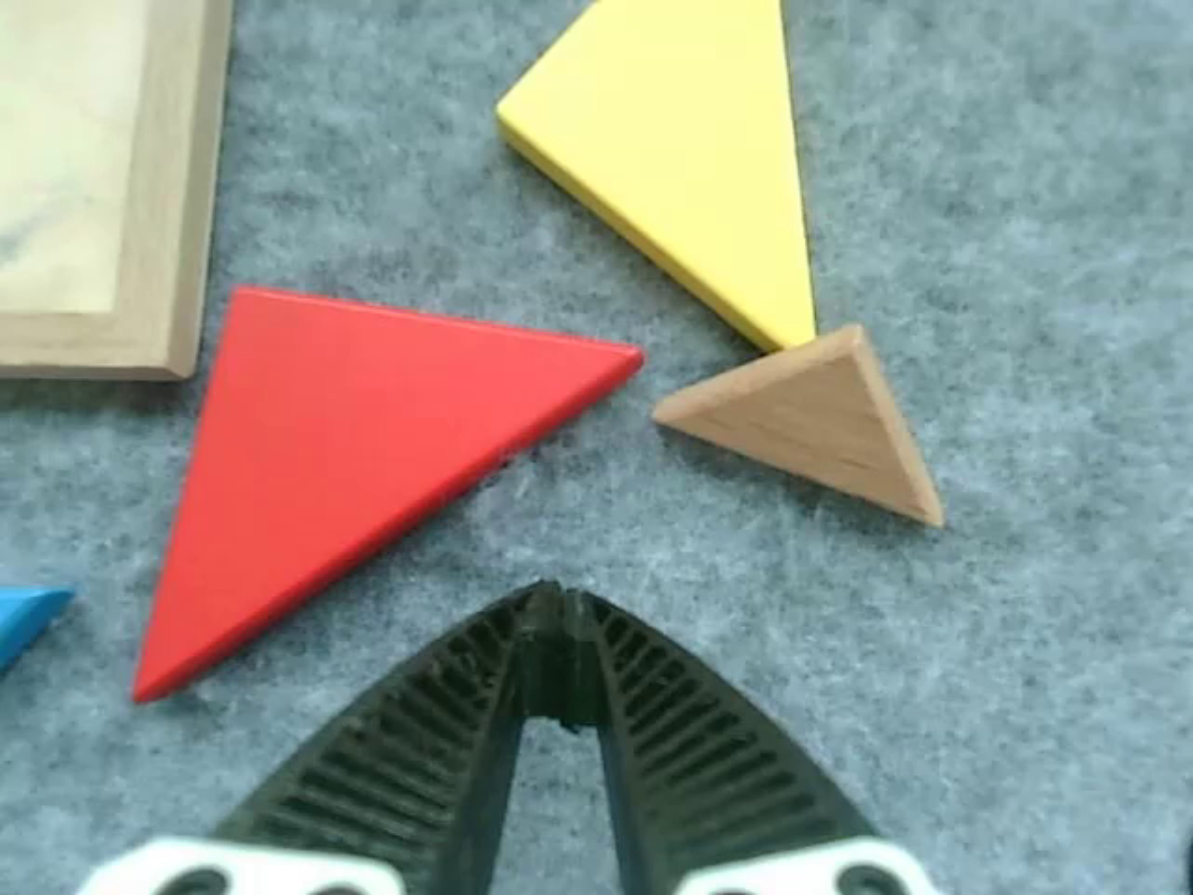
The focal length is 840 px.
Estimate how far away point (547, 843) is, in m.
0.128
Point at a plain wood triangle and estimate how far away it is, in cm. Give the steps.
Pixel: (811, 416)
Edges: (796, 474), (851, 325)
Size in the image = sqrt((851 - 796)**2 + (474 - 325)**2) = 159 px
Actual size ~ 2.5 cm
Depth = focal length * actual size / size in the image = 840 * 2.5 / 159 = 13.2 cm
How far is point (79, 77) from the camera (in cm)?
15.0
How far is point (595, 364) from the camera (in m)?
0.131
